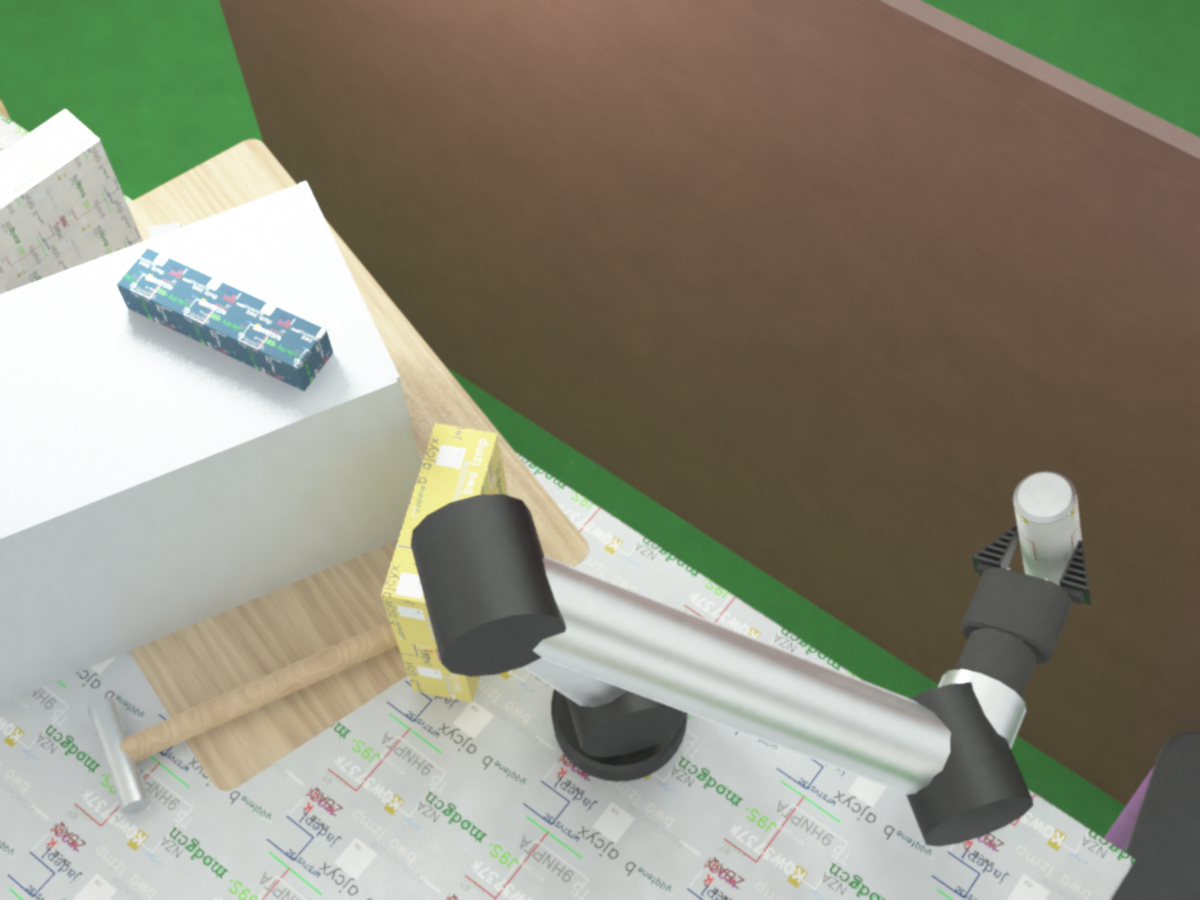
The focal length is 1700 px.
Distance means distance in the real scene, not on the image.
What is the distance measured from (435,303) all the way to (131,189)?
2.285 feet

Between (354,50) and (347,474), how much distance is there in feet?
2.504

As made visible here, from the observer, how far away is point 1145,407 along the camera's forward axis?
1631 millimetres

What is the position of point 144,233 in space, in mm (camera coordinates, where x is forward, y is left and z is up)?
(1913, 513, 244)

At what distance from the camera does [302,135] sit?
2.397m

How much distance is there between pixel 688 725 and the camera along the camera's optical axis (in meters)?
1.591

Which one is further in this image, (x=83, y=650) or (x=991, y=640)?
(x=83, y=650)

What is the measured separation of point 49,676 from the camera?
63.96 inches

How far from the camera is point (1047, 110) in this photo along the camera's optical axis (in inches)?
56.11

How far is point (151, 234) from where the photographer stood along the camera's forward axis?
1.869m

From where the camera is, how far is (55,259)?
66.64 inches

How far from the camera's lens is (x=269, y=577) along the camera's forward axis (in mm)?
1653

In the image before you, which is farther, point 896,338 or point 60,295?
point 896,338

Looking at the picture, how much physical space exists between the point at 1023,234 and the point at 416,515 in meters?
0.611

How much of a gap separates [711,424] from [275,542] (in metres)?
0.788

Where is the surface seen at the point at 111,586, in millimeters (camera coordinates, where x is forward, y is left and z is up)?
(1546, 445, -124)

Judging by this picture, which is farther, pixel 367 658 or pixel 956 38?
pixel 367 658
